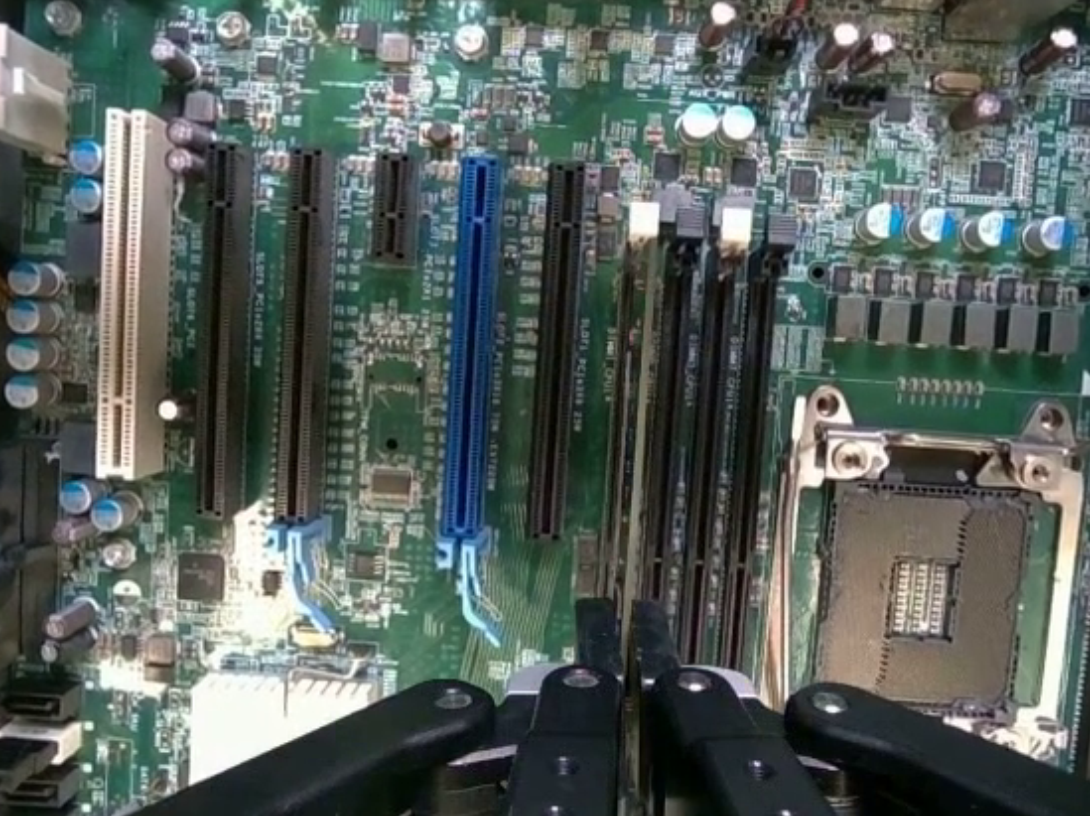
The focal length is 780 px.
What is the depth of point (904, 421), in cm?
19.3
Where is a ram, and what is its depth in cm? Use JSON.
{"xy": [632, 413], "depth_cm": 19.1}
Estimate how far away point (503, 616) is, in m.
0.197
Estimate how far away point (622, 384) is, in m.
0.191
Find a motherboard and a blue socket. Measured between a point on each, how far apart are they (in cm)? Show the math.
Motherboard: pixel (380, 413), depth ≈ 19.4 cm
Blue socket: pixel (469, 334), depth ≈ 18.3 cm
Gap in the image plane ≈ 3.0 cm
Depth gap = 19.4 − 18.3 = 1.1 cm
Straight-line distance = √(gap in the image plane² + depth gap²) = √(3.0² + 1.1²) = 3.2 cm
